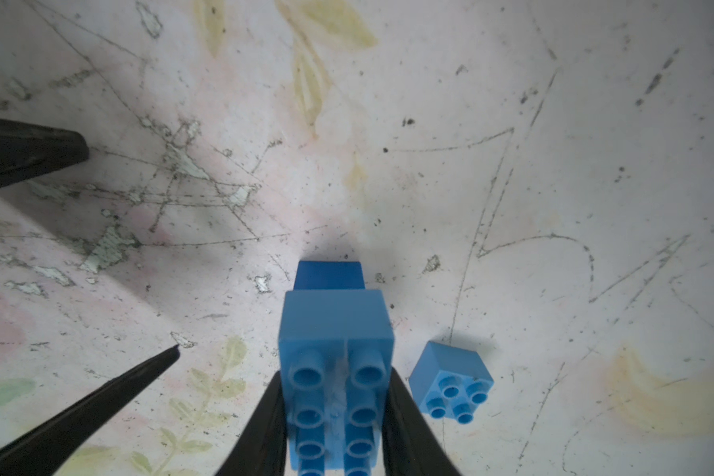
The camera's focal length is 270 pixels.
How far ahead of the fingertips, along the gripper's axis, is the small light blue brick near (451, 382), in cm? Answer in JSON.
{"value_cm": 3.0}

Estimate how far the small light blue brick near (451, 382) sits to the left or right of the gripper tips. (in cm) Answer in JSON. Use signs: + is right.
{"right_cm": 6.2}

